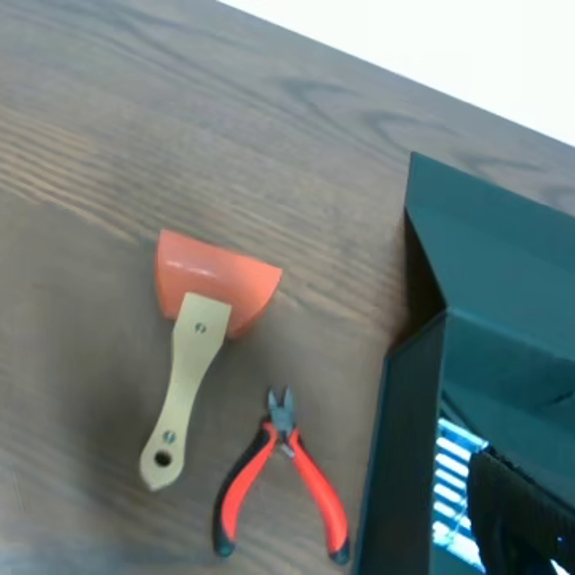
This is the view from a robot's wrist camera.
Question: What lateral correction lines the TCP up with the cream handle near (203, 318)? [cm] No need to be exact.
Answer: Taken left-right from the claw, the cream handle is located 1 centimeter to the left.

Question: How deep is the orange blade relative to the fingertips, in the gripper's pointing direction? [cm] No need to be exact.
Answer: Measured along the approach axis, the fingertips are short of the orange blade by 27 centimeters.

Question: Checking alignment with the orange blade: does the arm go left or right?
Answer: With respect to the fingers, the orange blade is located on the left.

